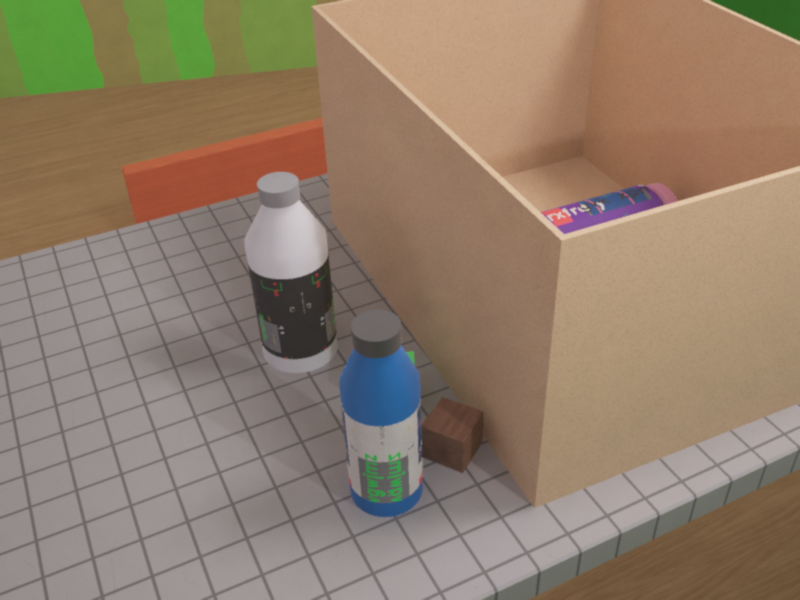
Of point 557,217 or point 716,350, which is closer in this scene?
point 716,350

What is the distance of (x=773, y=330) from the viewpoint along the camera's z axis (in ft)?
1.909

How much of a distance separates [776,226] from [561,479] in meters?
0.212

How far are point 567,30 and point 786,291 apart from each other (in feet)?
1.329

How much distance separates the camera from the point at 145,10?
2999 mm

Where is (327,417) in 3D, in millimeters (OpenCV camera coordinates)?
(-56, 90, 659)

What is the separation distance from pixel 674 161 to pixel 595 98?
0.134 metres

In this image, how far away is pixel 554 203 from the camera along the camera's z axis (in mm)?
884

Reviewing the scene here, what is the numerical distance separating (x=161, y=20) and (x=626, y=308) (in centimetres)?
288.2

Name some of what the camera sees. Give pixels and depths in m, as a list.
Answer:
- cube (452, 434): 0.596 m

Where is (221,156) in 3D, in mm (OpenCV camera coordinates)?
(-471, -379, 2269)

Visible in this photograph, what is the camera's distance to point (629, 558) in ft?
4.920

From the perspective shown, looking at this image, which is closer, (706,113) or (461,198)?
(461,198)

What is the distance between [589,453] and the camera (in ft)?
1.886

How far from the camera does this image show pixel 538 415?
1.763ft

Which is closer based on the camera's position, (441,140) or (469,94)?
(441,140)

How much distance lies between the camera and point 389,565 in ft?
1.816

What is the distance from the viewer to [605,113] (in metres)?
0.896
